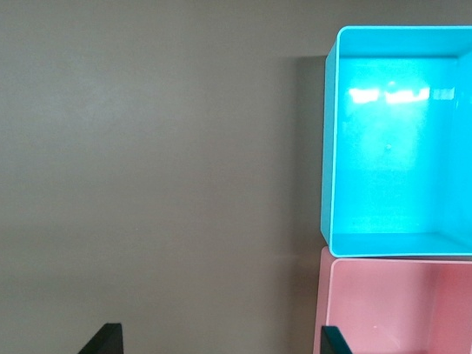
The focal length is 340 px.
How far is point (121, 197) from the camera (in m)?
0.575
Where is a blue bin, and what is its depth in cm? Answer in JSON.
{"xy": [415, 95], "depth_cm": 55.2}
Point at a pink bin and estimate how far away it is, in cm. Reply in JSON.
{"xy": [404, 313], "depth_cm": 61.9}
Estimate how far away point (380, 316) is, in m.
0.619
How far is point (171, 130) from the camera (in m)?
0.557
